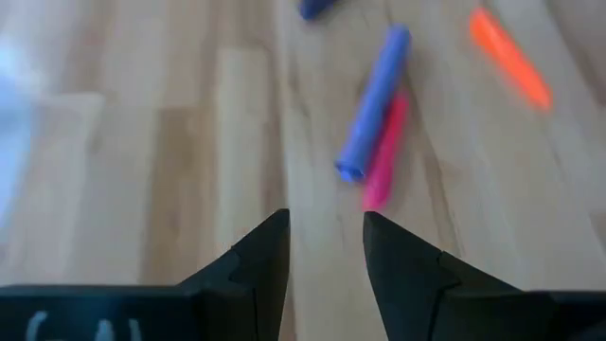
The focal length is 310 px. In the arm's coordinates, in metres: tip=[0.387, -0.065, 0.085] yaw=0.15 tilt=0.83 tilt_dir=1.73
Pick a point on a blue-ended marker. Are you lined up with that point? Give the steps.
Blue-ended marker: pixel (352, 164)
Going straight down, the gripper lands at: (324, 267)
Offset right in the picture ≈ 0.018 m
Offset up in the picture ≈ 0.056 m
Picture right, in the arm's axes = (cos(yaw), sin(yaw)) = (cos(0.15), sin(0.15)) = (0.989, 0.149)
Picture up, in the arm's axes = (-sin(yaw), cos(yaw)) = (-0.149, 0.989)
Move = offset right × picture right + offset up × picture up = 0.018 × (0.989, 0.149) + 0.056 × (-0.149, 0.989) = (0.009, 0.058) m
Target = tip + move = (0.387, -0.065) + (0.009, 0.058) = (0.396, -0.007) m
Length of the move = √(0.009² + 0.058²) = 0.059 m
Lined up (within 0.02 m)? 0.059 ≥ 0.02, so no
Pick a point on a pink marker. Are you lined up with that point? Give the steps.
Pink marker: pixel (377, 190)
Going straight down, the gripper lands at: (324, 267)
Offset right in the picture ≈ 0.032 m
Offset up in the picture ≈ 0.043 m
Picture right, in the arm's axes = (cos(yaw), sin(yaw)) = (cos(0.15), sin(0.15)) = (0.989, 0.149)
Picture up, in the arm's axes = (-sin(yaw), cos(yaw)) = (-0.149, 0.989)
Move = offset right × picture right + offset up × picture up = 0.032 × (0.989, 0.149) + 0.043 × (-0.149, 0.989) = (0.025, 0.047) m
Target = tip + move = (0.387, -0.065) + (0.025, 0.047) = (0.412, -0.018) m
Length of the move = √(0.025² + 0.047²) = 0.053 m
Lined up (within 0.02 m)? 0.053 ≥ 0.02, so no
